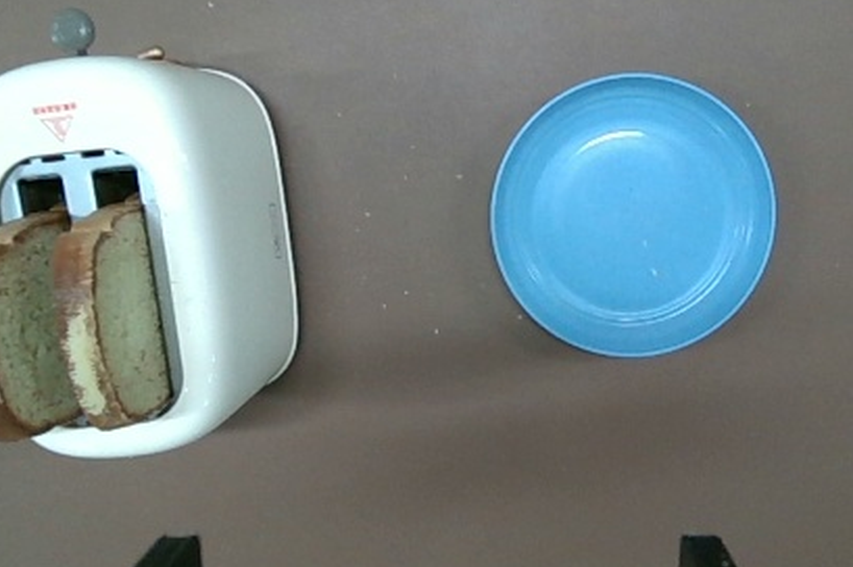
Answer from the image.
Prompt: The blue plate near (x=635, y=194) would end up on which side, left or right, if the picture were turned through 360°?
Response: Right

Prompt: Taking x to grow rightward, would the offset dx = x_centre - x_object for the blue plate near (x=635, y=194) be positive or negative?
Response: Negative

